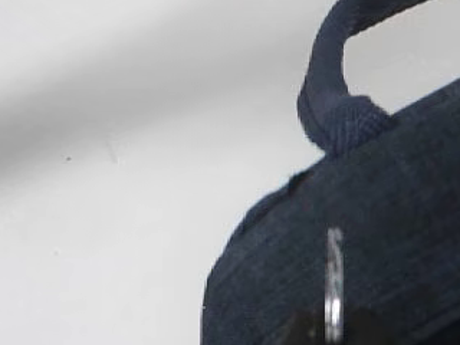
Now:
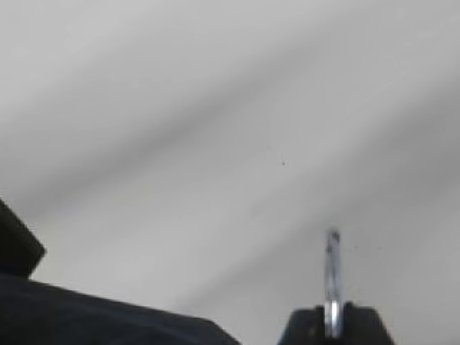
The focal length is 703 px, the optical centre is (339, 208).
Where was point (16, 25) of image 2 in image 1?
out of view
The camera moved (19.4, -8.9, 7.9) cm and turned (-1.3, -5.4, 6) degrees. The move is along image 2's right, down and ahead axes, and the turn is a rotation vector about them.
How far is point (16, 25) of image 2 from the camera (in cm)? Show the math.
Same point in image 1: out of view, so can't triangulate
Estimated depth ~ 53.2 cm
